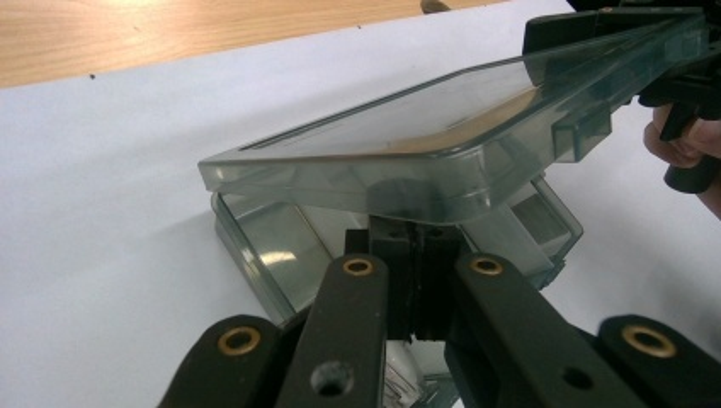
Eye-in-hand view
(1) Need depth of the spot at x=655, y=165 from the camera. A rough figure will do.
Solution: around 16 in
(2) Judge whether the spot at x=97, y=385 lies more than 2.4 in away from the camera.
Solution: yes
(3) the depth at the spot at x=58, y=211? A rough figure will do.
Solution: around 7 in
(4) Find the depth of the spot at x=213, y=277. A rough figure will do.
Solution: around 7 in
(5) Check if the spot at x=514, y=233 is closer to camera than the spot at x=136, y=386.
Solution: no
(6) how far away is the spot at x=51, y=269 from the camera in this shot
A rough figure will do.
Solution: around 6 in
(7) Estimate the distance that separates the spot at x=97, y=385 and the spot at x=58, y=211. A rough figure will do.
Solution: around 3 in
